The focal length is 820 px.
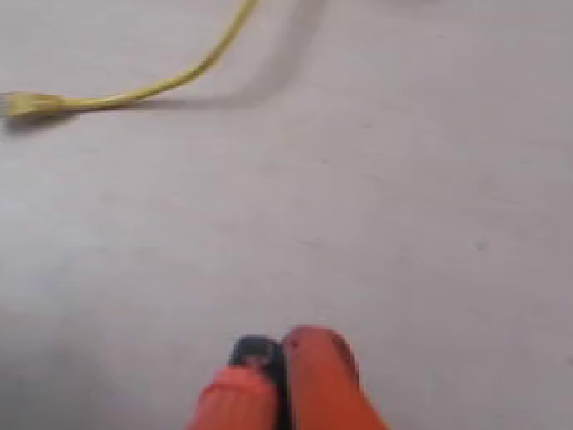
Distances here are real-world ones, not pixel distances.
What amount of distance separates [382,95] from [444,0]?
0.183 ft

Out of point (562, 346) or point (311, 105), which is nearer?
point (562, 346)

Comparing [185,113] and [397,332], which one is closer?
[397,332]

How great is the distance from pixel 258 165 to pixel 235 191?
0.052 feet

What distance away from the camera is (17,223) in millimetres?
378

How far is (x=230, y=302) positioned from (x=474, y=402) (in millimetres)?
105

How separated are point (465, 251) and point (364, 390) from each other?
0.224 ft

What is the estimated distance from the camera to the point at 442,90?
1.173 ft

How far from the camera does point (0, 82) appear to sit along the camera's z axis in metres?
0.409

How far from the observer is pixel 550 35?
0.356 m

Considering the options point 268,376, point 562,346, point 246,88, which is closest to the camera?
point 268,376

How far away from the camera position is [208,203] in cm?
36.2

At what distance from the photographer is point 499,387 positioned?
1.010 feet

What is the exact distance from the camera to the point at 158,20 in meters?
0.404

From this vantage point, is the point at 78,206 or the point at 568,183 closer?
the point at 568,183

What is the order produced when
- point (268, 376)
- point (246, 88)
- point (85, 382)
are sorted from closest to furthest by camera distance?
1. point (268, 376)
2. point (85, 382)
3. point (246, 88)

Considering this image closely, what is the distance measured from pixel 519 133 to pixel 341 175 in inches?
3.01

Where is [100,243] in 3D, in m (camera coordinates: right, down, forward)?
(-0.083, 0.012, 0.365)

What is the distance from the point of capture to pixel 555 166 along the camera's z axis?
0.334m

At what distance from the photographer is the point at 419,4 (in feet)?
1.235

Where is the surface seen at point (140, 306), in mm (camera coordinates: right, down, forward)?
(-62, 39, 350)

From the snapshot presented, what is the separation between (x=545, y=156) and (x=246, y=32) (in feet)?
0.498

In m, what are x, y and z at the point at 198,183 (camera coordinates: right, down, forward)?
(-0.040, -0.014, 0.367)
